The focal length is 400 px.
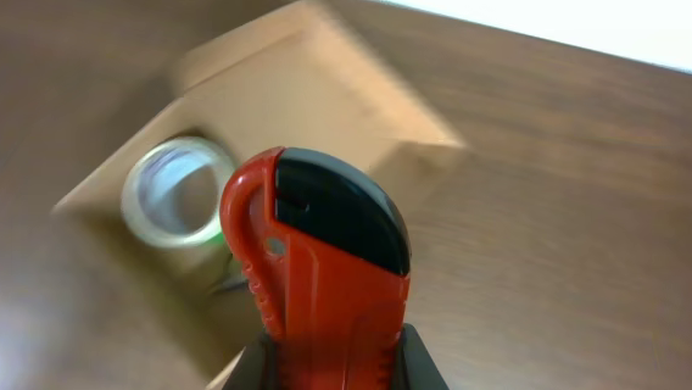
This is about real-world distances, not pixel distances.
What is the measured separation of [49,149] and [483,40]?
49.2 centimetres

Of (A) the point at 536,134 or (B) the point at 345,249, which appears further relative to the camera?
(A) the point at 536,134

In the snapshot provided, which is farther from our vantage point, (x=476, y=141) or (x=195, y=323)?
(x=476, y=141)

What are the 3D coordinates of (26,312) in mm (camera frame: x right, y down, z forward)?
(-325, 120, 389)

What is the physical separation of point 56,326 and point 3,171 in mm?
179

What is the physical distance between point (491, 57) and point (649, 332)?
0.32 m

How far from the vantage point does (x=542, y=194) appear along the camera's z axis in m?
0.41

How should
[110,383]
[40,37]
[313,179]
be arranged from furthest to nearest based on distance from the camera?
[40,37], [110,383], [313,179]

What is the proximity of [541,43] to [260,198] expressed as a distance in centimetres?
46.9

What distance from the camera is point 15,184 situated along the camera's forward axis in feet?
1.35

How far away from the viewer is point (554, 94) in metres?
0.43

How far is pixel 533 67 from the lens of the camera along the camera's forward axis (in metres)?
0.44

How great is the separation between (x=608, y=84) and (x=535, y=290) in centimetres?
24.0

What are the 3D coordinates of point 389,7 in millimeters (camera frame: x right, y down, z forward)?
(49, -213, 451)

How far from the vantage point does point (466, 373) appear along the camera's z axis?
1.253ft

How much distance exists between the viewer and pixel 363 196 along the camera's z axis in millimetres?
74

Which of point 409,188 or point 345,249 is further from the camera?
point 409,188

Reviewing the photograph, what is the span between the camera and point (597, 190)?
1.361 ft

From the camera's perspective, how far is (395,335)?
7.9 cm

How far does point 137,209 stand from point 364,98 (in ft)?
0.82

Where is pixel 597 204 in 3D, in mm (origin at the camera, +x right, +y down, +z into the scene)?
(260, 10, 412)

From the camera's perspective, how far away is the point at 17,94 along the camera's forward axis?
0.43 m

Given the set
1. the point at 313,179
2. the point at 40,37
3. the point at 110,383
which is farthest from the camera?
the point at 40,37
